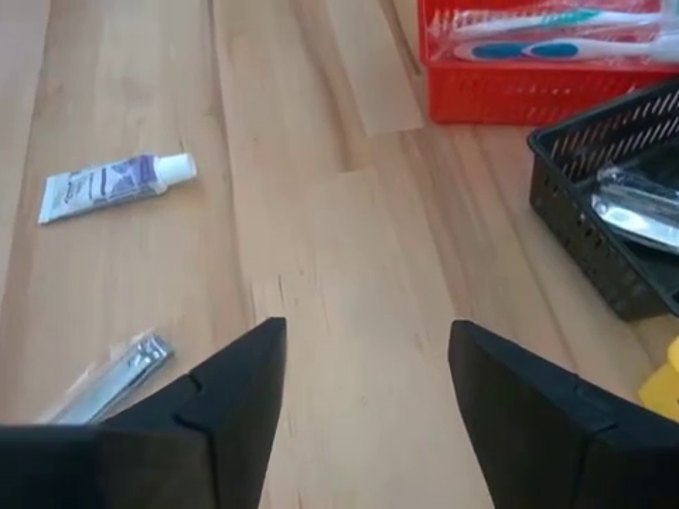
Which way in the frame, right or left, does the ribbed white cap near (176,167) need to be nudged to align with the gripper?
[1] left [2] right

2

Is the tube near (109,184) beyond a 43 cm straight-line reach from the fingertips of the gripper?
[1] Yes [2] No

2

